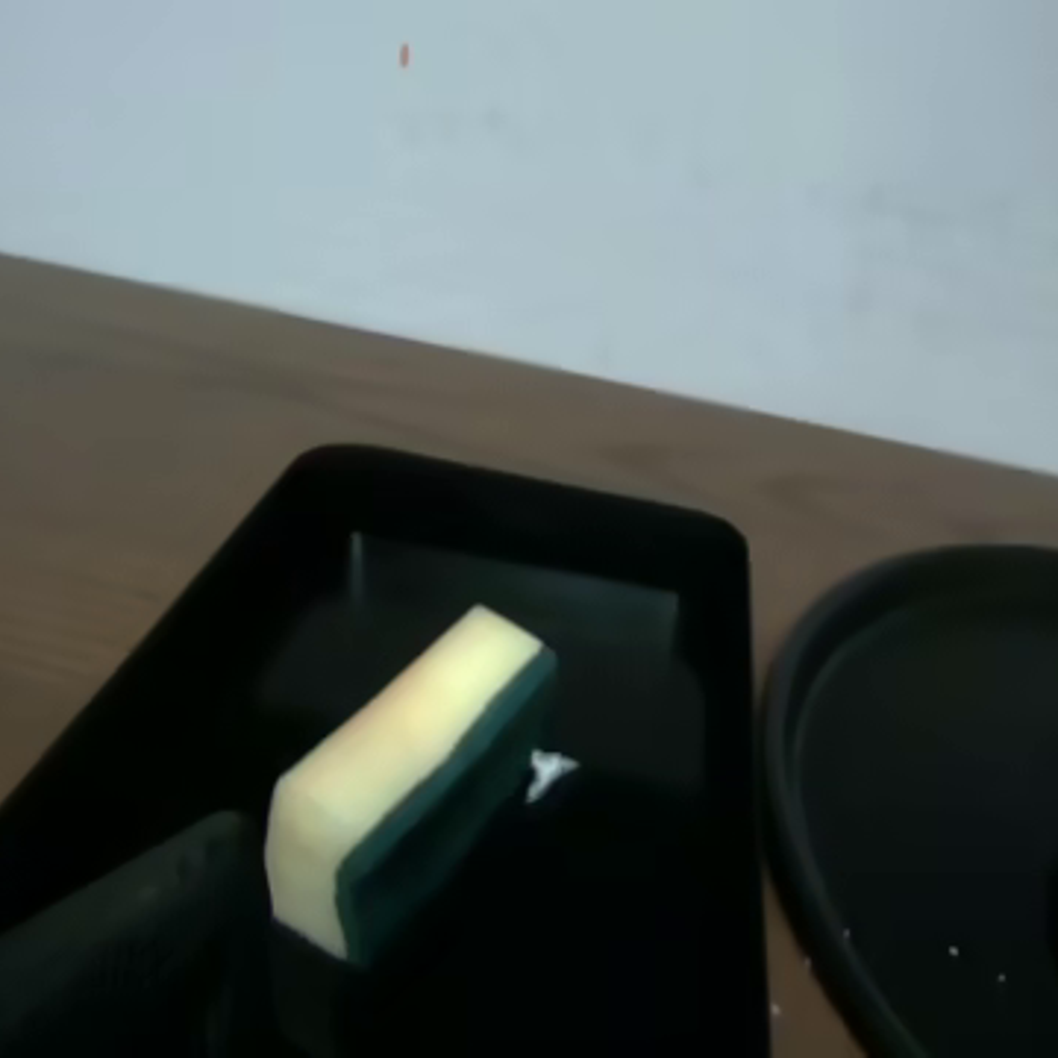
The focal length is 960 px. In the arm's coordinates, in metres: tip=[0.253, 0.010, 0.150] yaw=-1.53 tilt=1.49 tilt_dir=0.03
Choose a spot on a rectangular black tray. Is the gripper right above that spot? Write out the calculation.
Rectangular black tray: at (601, 959)
Going straight down, the gripper lands: below the image
Error right in the image ≈ 0.016 m
Error up in the image ≈ 0.103 m
Image right, in the arm's axes = (cos(yaw), sin(yaw)) = (cos(-1.53), sin(-1.53)) = (0.041, -0.999)
Image up, in the arm's axes = (-sin(yaw), cos(yaw)) = (0.999, 0.041)
Move = error right * image right + error up * image up = 0.016 * (0.041, -0.999) + 0.103 * (0.999, 0.041) = (0.104, -0.012) m
Target = tip + move = (0.253, 0.010) + (0.104, -0.012) = (0.357, -0.002) m
Length of the move = sqrt(0.104^2 + (-0.012)^2) = 0.105 m
Lined up (within 0.02 m)? 0.105 >= 0.02, so no
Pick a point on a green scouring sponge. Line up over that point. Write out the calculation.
Green scouring sponge: at (383, 803)
Going straight down, the gripper lands: below the image
Error right in the image ≈ -0.047 m
Error up in the image ≈ 0.102 m
Image right, in the arm's axes = (cos(yaw), sin(yaw)) = (cos(-1.53), sin(-1.53)) = (0.041, -0.999)
Image up, in the arm's axes = (-sin(yaw), cos(yaw)) = (0.999, 0.041)
Move = error right * image right + error up * image up = -0.047 * (0.041, -0.999) + 0.102 * (0.999, 0.041) = (0.100, 0.051) m
Target = tip + move = (0.253, 0.010) + (0.100, 0.051) = (0.353, 0.061) m
Length of the move = sqrt(0.100^2 + 0.051^2) = 0.112 m
Lined up already (within 0.02 m)? 0.112 >= 0.02, so no
